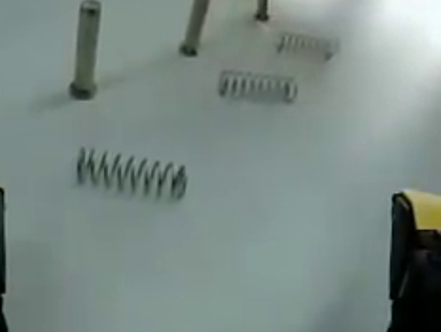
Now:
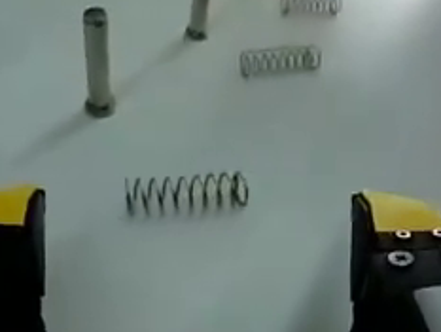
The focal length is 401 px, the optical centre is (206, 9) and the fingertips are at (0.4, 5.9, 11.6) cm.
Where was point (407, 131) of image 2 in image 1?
[365, 172]
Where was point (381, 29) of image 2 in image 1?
[369, 77]
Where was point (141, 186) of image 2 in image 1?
[93, 157]
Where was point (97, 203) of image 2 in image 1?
[57, 170]
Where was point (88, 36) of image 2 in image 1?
[81, 25]
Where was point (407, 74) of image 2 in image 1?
[382, 122]
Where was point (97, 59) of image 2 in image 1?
[85, 47]
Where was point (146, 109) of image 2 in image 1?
[125, 101]
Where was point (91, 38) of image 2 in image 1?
[84, 27]
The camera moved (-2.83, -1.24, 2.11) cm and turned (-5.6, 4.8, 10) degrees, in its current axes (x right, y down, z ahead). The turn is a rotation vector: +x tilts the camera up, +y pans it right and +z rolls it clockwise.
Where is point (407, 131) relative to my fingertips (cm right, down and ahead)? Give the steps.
Same point in image 1: (365, 172)
Lens distortion: too large to triangulate
Estimated depth ≈ 20.7 cm
Right of the camera ≈ 11.8 cm
Down from the camera ≈ 7.2 cm
Offset = (right, down, depth) − fingertips = (11.8, 7.2, 20.7) − (0.4, 5.9, 11.6) = (11.4, 1.3, 9.1) cm
Is that point where the fingertips would close? no
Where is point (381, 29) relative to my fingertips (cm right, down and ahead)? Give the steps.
Same point in image 1: (369, 77)
Lens distortion: significant, but it mostly cancels in the depth
Without the rotation = (369, 77) rotated by (5.6, -4.8, -10) degrees = (336, 11)
Disparity in x = 336 − 381 = -45 px
Pixels from centre = 336 − 206 = 130 px
Depth = (focal length × move right − pixels from centre × move ahead) / disparity = (401 × (-2.83) − 130 × 2.11) / (-45) = (-1134.83 − 274.3) / (-45) = -1409.13 / (-45) = 31.3 cm
Right of the camera ≈ 14.6 cm
Down from the camera ≈ 1.6 cm
Offset = (right, down, depth) − fingertips = (14.6, 1.6, 31.3) − (0.4, 5.9, 11.6) = (14.2, -4.3, 19.7) cm
Is that point where the fingertips would close? no
